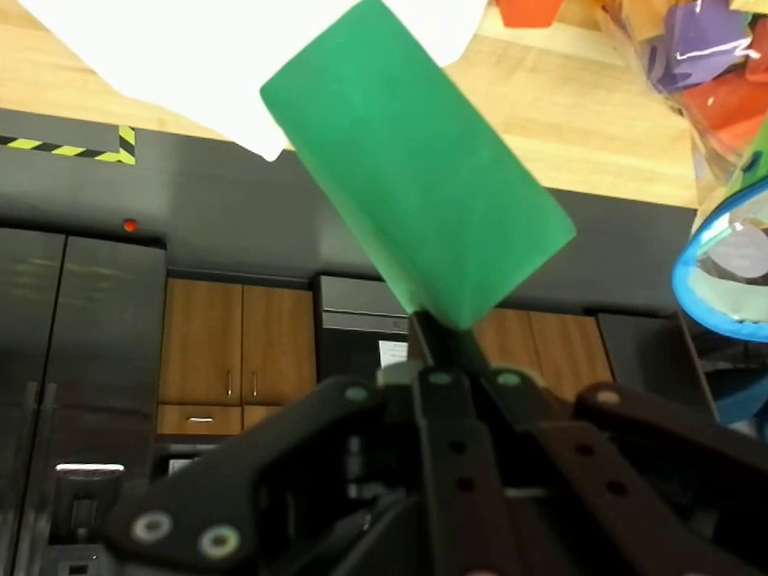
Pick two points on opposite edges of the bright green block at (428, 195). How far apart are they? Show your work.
Actual size ≈ 7.9 cm
Edge pixels: (302, 49), (511, 290)
Apparent size = sqrt((511 - 302)^2 + (290 - 49)^2) = 319 px
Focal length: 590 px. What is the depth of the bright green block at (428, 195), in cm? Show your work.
Distance from the camera = focal length * actual size / apparent size = 590 * 7.9 / 319 = 14.6 cm
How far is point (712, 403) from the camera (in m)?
3.251
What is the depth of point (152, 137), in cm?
186.6
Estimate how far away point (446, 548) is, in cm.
7.2
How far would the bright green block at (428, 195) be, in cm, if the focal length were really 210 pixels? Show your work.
Distance from the camera = focal length * actual size / apparent size = 210 * 7.9 / 319 = 5.2 cm
